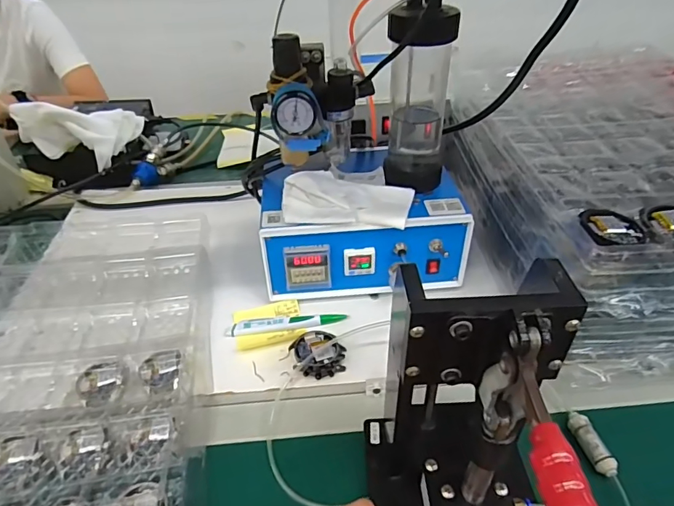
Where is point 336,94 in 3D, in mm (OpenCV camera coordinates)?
(-1, -166, 479)

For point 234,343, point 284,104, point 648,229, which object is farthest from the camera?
point 234,343

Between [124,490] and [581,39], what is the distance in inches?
74.61

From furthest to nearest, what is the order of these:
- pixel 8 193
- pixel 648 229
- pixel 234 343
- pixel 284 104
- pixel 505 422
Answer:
pixel 8 193, pixel 234 343, pixel 284 104, pixel 648 229, pixel 505 422

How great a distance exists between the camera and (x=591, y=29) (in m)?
1.59

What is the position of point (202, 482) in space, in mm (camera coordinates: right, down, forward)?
(-113, 191, 391)

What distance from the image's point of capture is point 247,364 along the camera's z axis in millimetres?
485

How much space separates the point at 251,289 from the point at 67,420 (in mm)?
243

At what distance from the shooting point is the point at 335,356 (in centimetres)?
47.1

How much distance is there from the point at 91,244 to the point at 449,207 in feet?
1.47

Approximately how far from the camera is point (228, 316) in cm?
54.4

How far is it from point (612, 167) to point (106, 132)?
74.1 cm

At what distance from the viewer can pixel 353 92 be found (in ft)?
1.59

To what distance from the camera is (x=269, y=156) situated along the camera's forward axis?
0.58 metres

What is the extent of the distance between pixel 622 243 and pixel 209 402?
39.1 cm

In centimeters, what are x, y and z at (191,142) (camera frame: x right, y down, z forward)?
(-29.3, -22.2, 91.8)

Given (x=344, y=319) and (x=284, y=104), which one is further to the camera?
(x=344, y=319)

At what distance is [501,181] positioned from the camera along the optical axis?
529 millimetres

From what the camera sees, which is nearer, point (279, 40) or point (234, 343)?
point (279, 40)

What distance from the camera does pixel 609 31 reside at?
1.55 m

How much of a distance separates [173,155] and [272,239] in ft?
1.59

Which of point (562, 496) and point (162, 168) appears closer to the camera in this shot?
point (562, 496)

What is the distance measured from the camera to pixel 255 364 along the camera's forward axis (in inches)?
19.09
